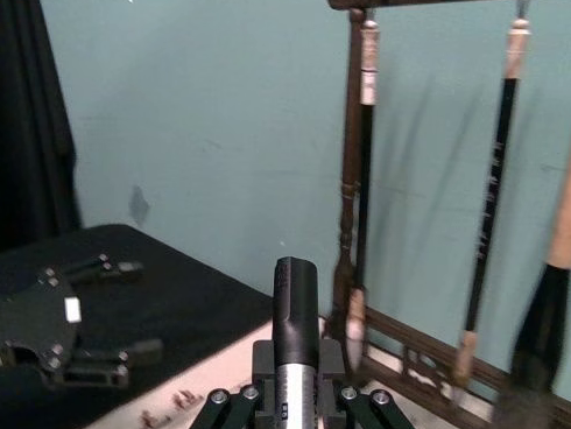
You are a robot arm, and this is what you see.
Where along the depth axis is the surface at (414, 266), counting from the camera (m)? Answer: 0.444m.
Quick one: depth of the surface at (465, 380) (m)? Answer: 0.303m.
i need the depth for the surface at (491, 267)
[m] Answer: 0.394m.
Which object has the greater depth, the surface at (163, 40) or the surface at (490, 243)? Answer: The surface at (163, 40).
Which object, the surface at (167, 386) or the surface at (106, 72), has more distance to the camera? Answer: The surface at (106, 72).
